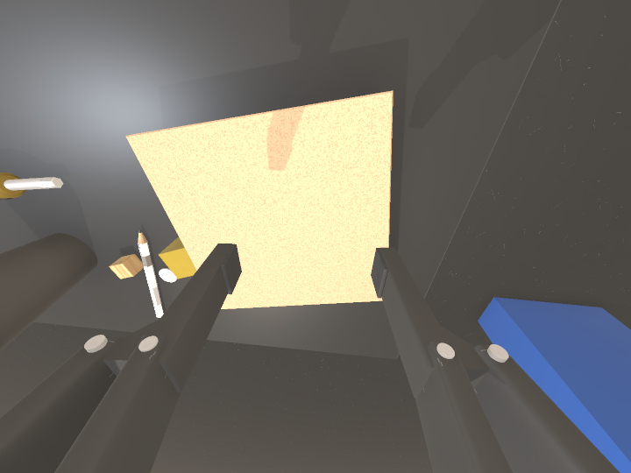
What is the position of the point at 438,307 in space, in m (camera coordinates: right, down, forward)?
(0.609, 0.353, 1.106)

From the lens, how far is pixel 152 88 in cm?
16.1

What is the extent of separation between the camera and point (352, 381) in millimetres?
1512

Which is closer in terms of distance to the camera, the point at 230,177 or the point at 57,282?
the point at 230,177

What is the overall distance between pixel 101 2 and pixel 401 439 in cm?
278.5

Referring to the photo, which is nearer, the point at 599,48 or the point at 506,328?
the point at 599,48

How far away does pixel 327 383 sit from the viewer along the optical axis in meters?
1.545

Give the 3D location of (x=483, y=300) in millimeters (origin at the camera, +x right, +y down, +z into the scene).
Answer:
(796, 301, 1061)

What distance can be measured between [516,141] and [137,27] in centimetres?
95.5

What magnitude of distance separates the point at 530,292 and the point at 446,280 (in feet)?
1.285

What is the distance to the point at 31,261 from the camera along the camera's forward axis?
0.198 metres

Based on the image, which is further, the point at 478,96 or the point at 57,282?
the point at 57,282

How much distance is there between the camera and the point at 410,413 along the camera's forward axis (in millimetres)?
1700

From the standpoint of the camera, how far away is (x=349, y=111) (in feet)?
0.419

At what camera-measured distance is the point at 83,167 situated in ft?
0.642

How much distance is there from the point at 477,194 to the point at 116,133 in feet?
3.186

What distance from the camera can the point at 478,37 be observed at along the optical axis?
0.136 metres
